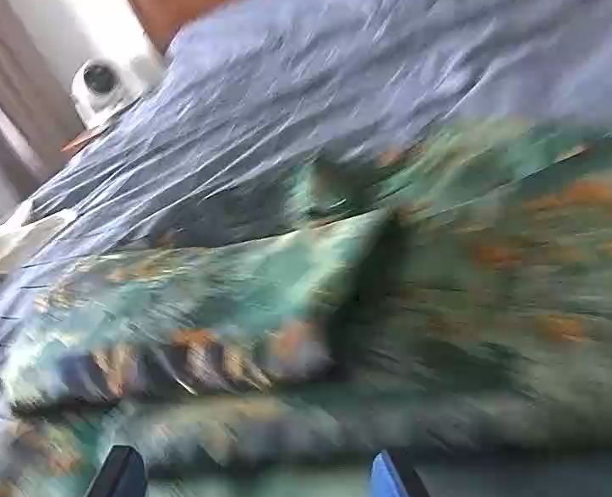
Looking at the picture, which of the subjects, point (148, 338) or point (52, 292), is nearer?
point (148, 338)

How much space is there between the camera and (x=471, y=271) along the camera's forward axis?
0.921 feet

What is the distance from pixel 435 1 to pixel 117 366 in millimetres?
1138

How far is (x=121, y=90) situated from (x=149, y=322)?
6.674 feet

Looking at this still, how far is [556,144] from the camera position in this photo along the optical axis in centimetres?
35.7

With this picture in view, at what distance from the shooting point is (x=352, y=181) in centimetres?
46.4

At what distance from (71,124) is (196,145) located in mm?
1802

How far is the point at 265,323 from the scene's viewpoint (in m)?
0.301

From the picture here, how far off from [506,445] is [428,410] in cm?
3.9

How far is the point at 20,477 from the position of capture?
11.91 inches

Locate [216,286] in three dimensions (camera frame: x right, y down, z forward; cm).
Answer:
(-6.2, 2.6, 35.7)

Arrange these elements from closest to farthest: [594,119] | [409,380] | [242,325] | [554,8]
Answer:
[409,380]
[242,325]
[594,119]
[554,8]

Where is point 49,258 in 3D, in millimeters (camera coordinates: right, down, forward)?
(-352, 6, 655)

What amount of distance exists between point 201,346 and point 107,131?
4.150 feet

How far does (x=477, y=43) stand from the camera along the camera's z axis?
2.451 feet

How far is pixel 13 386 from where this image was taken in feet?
1.229

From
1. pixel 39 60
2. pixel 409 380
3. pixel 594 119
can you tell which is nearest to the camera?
pixel 409 380

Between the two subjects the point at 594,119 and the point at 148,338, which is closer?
the point at 148,338

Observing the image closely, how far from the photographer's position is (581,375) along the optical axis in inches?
7.60

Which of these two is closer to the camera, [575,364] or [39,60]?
[575,364]

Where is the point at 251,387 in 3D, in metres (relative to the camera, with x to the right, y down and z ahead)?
(-0.029, 0.074, 0.271)

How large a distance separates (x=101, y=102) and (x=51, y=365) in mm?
1955

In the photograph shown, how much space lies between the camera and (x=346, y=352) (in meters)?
0.267
